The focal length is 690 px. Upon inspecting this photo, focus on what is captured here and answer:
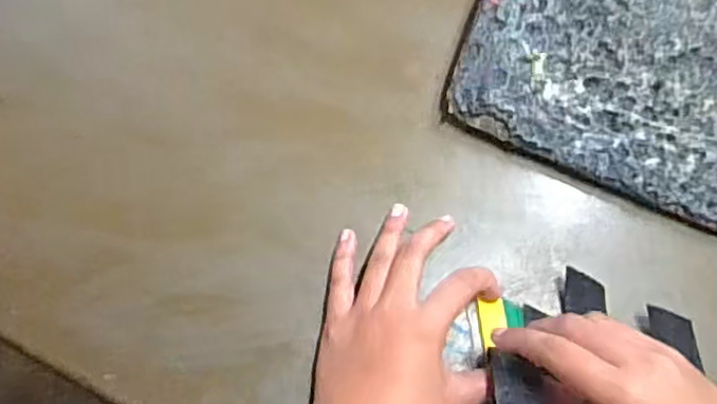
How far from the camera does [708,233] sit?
449 mm

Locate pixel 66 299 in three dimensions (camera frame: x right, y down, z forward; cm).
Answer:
(-17.9, 6.0, 42.3)

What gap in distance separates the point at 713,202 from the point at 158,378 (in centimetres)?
36.6

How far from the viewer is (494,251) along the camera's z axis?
445 mm

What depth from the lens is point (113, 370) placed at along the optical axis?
0.403 m

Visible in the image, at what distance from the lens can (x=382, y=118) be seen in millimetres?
485

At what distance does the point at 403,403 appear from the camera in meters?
0.374

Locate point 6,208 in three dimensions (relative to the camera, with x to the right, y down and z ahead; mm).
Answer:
(-230, 4, 451)

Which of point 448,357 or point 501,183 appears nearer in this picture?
point 448,357

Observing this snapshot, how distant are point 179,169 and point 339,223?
0.390ft

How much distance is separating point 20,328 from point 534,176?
33.6cm

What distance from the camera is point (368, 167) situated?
47.0cm

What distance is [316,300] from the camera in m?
0.429

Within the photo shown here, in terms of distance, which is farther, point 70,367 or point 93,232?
point 93,232

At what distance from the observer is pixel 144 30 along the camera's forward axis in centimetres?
51.3

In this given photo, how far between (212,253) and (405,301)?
0.135 metres

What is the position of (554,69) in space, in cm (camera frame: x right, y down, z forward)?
(13.3, -9.0, 46.9)

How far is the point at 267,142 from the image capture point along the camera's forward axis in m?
0.479

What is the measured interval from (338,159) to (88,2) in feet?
0.743

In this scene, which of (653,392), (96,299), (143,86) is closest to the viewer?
(653,392)

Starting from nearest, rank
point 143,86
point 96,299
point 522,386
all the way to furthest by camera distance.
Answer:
point 522,386 < point 96,299 < point 143,86

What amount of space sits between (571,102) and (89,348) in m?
0.344
